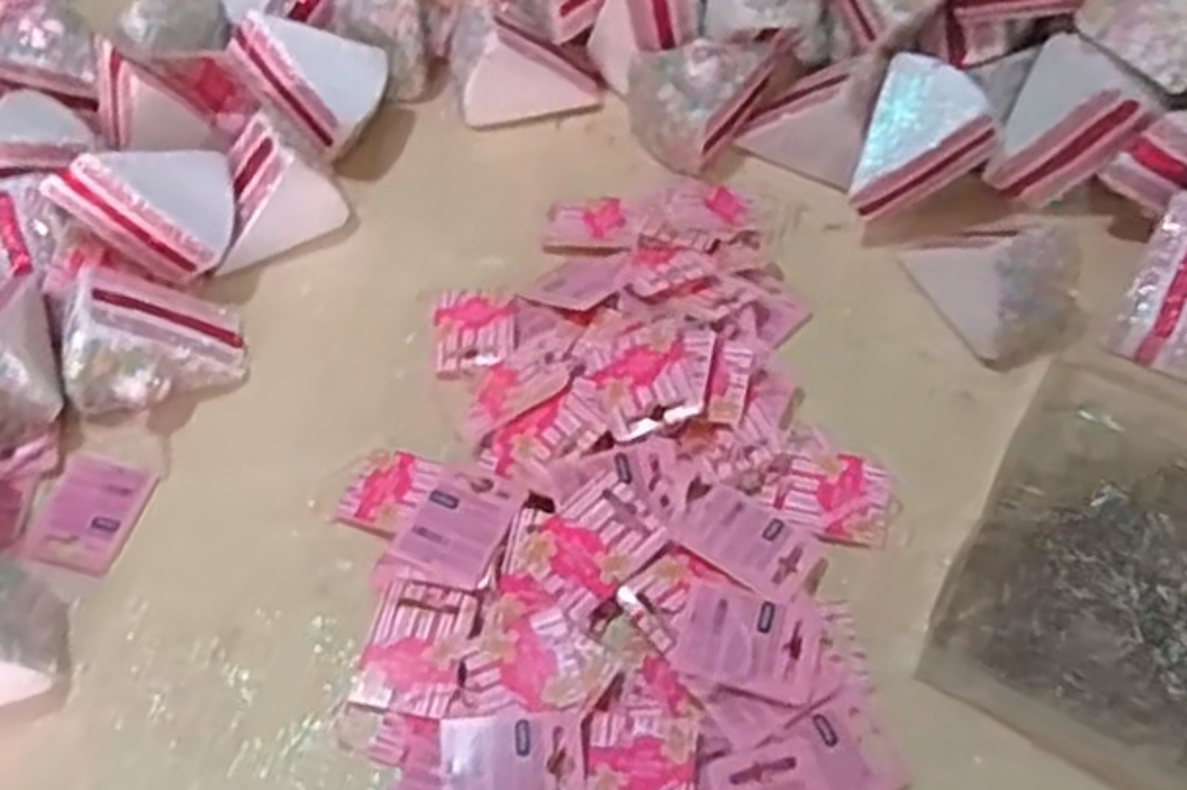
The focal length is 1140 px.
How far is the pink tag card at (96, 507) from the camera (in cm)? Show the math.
Edge pixels: (114, 458), (60, 567)
Actual size ≈ 6.2 cm
Size in the image = √((114 - 60)² + (567 - 458)²) = 122 px
Depth = focal length × actual size / size in the image = 1140 × 6.2 / 122 = 57.9 cm
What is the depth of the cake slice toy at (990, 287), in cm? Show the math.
Edge pixels: (899, 262), (1080, 262)
Actual size ≈ 9.6 cm
Size in the image = 1080 - 899 = 181 px
Depth = focal length × actual size / size in the image = 1140 × 9.6 / 181 = 60.5 cm
